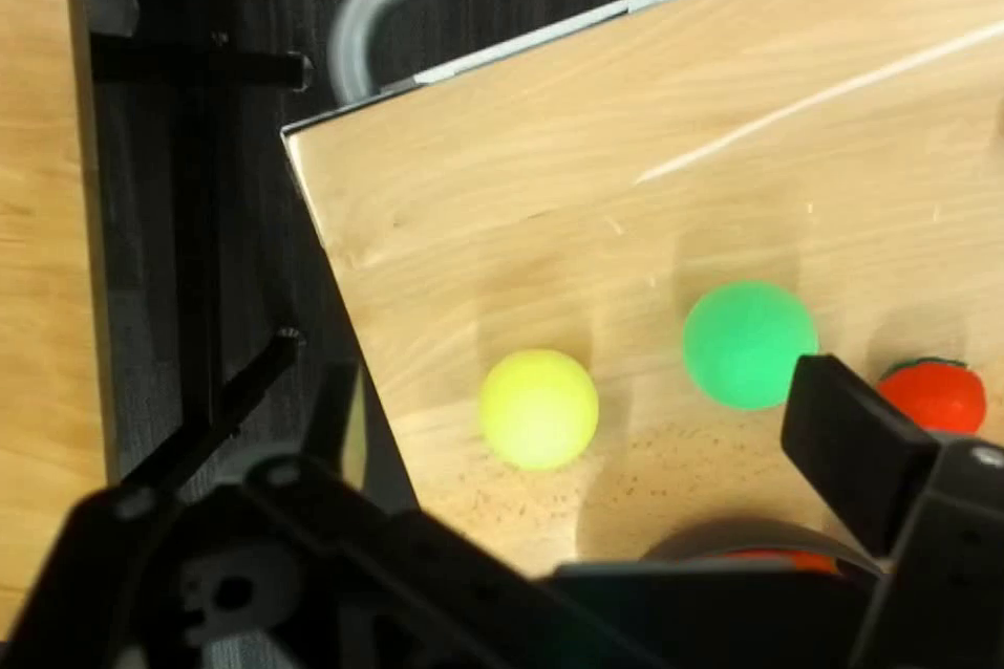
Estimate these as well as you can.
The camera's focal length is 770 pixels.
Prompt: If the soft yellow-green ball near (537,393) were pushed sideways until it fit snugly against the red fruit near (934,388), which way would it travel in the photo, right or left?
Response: right

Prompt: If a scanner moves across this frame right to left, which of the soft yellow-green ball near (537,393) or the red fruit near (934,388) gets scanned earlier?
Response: the red fruit

